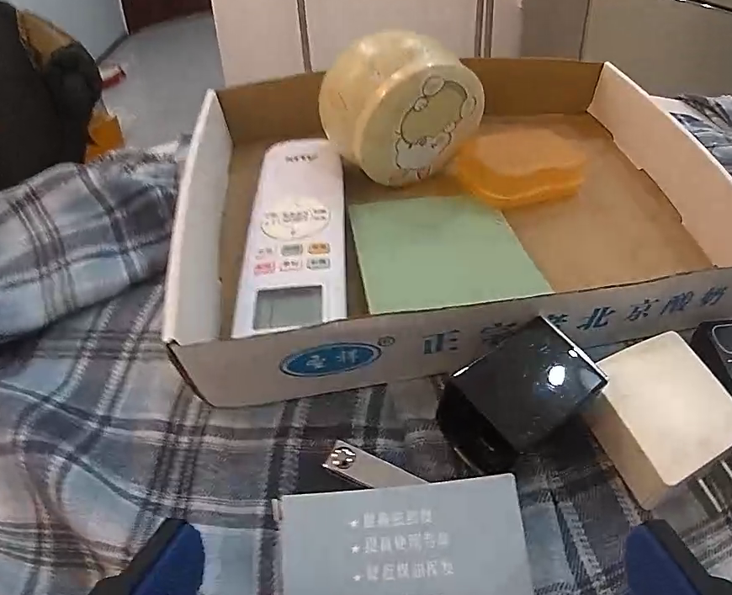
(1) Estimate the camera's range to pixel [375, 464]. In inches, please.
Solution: 5.8 inches
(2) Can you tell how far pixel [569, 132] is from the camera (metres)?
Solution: 0.291 metres
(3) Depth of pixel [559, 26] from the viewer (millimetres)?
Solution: 1199 millimetres
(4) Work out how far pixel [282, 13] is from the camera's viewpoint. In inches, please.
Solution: 54.3 inches
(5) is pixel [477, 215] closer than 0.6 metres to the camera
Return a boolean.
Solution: true
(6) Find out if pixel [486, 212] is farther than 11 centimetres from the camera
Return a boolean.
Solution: true
